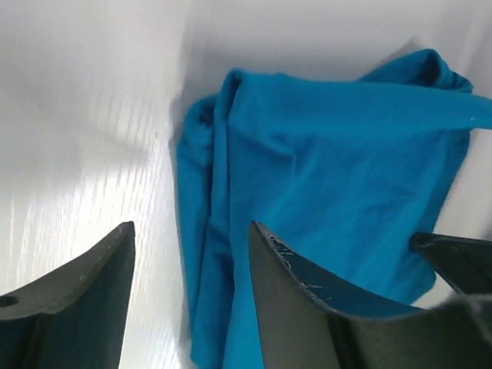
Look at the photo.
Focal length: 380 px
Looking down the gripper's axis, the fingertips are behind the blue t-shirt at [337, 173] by 7 cm.
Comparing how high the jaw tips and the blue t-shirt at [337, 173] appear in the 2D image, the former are lower.
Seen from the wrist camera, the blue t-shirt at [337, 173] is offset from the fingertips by 9 cm to the right.
